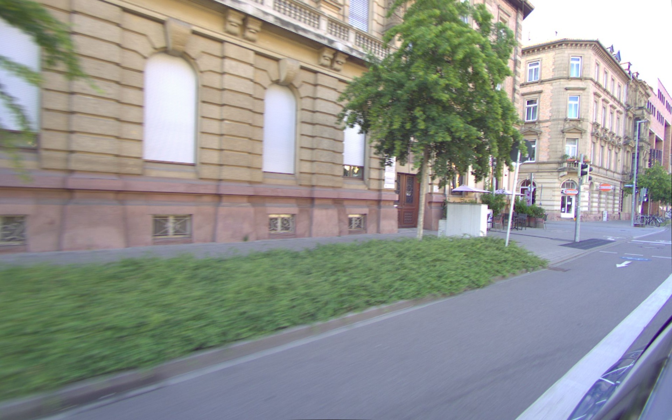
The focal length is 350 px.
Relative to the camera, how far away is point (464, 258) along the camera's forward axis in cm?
720

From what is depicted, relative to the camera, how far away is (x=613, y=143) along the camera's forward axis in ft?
121

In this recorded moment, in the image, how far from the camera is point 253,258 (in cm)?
680

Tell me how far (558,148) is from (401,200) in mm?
24209

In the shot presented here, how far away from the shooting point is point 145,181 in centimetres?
866

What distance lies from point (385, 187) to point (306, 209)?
3984 millimetres

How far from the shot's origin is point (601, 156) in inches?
1350

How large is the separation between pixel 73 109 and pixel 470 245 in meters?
9.27

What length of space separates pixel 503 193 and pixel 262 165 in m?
14.5

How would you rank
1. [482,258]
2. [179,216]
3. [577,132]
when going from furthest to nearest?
[577,132] > [179,216] > [482,258]

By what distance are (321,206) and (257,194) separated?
2.42 m

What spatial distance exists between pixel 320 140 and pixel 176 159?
15.4 feet

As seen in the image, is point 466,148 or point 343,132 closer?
point 466,148

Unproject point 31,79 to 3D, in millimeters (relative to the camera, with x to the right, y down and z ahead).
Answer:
(-3075, -1242, 3561)

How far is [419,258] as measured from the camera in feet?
22.0

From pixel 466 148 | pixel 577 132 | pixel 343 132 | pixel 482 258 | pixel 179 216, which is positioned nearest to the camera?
pixel 482 258

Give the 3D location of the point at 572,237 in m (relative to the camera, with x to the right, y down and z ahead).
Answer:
(10.64, 1.32, 15.32)

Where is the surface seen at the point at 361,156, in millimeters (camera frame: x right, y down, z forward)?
(1195, -1908, 13932)

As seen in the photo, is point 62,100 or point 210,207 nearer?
point 62,100

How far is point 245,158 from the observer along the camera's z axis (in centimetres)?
1026

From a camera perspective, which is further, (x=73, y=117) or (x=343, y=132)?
(x=343, y=132)

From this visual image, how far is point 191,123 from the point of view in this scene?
9711 millimetres

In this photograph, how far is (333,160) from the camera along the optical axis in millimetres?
12397
